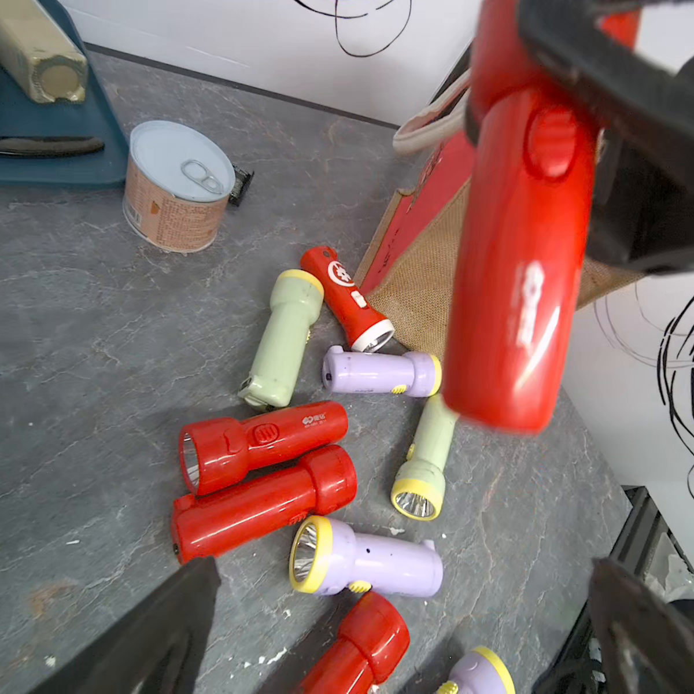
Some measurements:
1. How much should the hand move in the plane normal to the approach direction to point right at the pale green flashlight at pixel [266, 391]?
10.5cm to the left / 7.3cm down
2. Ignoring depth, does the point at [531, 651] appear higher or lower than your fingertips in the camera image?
Lower
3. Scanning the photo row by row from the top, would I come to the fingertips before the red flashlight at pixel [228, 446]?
No
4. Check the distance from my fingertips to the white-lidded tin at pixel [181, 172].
32.9cm
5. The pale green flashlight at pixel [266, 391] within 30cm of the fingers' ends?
Yes
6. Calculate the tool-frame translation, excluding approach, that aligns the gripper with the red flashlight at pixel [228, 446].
11.4cm to the left / 7.8cm down
